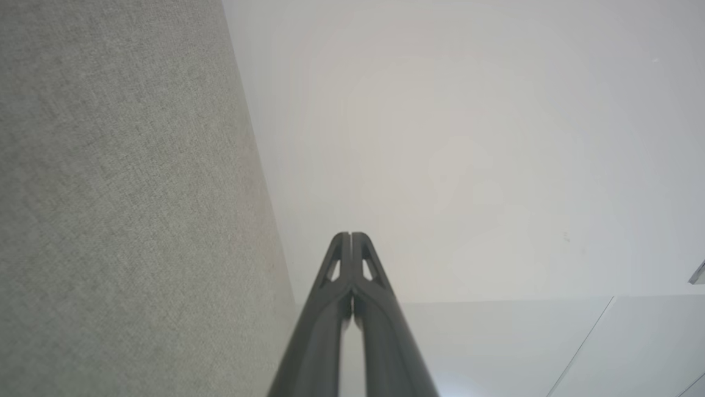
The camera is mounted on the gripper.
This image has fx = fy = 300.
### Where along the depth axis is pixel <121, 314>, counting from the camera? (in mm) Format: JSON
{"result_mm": 163}

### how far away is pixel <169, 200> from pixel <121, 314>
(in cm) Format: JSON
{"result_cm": 7.9}

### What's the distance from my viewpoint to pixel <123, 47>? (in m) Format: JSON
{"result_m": 0.178}

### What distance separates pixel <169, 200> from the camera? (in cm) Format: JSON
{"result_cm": 20.9}

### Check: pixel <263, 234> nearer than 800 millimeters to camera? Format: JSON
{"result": true}

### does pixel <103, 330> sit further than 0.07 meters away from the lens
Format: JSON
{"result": true}

